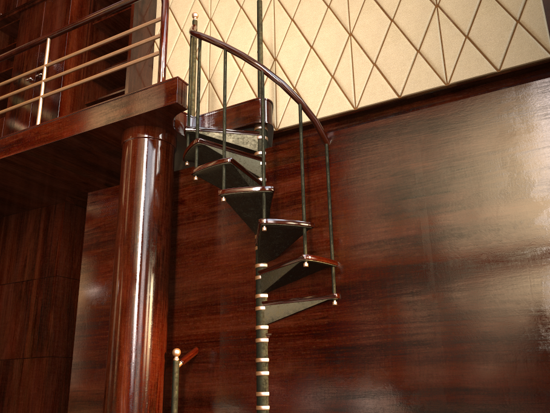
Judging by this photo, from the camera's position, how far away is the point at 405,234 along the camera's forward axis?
260 cm

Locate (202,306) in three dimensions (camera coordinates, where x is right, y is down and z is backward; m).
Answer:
(-0.41, 0.57, -3.07)

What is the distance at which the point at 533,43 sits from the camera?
123 inches

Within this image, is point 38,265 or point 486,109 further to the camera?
point 38,265

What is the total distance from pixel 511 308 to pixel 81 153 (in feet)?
8.88

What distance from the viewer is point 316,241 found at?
2827 millimetres

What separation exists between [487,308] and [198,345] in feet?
5.12

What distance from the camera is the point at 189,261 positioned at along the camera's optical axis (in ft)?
10.5

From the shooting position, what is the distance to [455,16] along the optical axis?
11.2 feet

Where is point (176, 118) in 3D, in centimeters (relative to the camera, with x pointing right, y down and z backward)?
(-60, -53, -328)

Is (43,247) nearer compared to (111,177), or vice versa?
(111,177)

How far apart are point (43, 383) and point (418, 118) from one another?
324 centimetres

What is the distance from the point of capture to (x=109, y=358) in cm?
281

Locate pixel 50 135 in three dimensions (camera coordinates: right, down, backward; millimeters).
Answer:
(-1402, -444, -3394)

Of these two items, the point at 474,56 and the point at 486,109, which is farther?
the point at 474,56

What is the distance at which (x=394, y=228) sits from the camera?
2.64 meters

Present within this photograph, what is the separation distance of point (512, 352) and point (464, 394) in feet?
0.90

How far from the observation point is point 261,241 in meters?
2.75

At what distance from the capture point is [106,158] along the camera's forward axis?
11.8ft

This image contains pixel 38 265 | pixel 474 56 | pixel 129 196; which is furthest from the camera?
pixel 38 265

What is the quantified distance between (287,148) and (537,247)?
1.42 m

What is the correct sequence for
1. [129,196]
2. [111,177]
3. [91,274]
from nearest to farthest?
1. [129,196]
2. [91,274]
3. [111,177]

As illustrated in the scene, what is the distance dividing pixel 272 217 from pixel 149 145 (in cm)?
84
